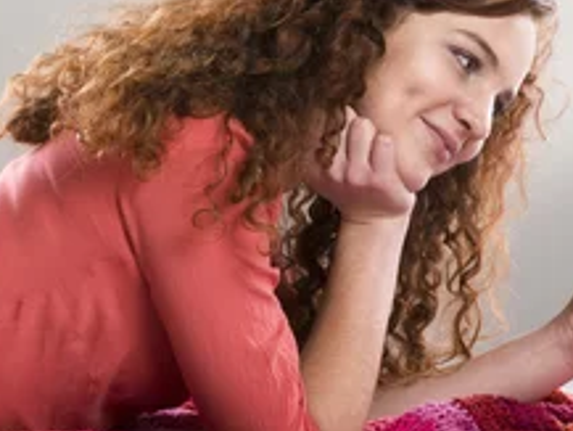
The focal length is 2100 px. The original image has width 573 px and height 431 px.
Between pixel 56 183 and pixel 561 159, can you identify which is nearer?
pixel 56 183

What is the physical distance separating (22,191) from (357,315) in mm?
387

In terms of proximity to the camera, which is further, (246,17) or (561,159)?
(561,159)

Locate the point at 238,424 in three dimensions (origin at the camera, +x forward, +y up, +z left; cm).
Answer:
(216, -21, 5)

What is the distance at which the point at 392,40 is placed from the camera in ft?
7.56

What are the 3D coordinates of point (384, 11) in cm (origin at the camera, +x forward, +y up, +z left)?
(233, 23, -11)

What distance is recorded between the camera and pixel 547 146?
14.0 feet

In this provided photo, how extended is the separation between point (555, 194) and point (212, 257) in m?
2.19

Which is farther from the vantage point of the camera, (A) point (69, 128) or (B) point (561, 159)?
(B) point (561, 159)

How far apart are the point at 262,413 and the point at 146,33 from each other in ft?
1.56

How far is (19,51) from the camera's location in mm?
4245

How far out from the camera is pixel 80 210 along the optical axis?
222 centimetres

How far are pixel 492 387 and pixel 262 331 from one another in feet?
1.47

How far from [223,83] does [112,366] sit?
12.9 inches

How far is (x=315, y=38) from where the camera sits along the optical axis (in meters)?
2.34

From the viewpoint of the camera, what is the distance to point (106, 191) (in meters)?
2.22

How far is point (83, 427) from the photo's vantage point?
2.36 meters

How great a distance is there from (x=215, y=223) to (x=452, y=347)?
65cm

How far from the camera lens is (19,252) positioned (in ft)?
7.25

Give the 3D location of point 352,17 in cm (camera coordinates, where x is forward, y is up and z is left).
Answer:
(231, 22, -7)

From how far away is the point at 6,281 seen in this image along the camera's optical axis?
86.8 inches
